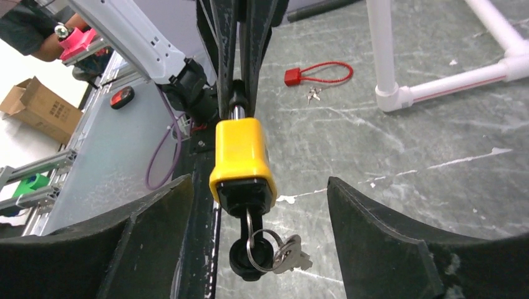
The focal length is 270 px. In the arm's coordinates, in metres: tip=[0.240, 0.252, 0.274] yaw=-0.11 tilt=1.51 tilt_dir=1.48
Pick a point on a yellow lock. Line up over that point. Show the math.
Yellow lock: pixel (241, 155)
Going straight down, the gripper lands at: (258, 182)
Gap right in the image ≈ 0.004 m
Gap up in the image ≈ -0.003 m
Image right, in the arm's axes = (cos(yaw), sin(yaw)) = (cos(-0.11), sin(-0.11)) = (0.994, -0.110)
Image up, in the arm's axes = (-sin(yaw), cos(yaw)) = (0.110, 0.994)
Move = gap right × image right + gap up × image up = 0.004 × (0.994, -0.110) + (-0.003) × (0.110, 0.994) = (0.004, -0.003) m
Target = tip + move = (0.240, 0.252) + (0.004, -0.003) = (0.244, 0.249) m
Length of the move = √(0.004² + (-0.003)²) = 0.005 m
Lined up to begin with (within 0.02 m)? 0.005 < 0.02, so yes
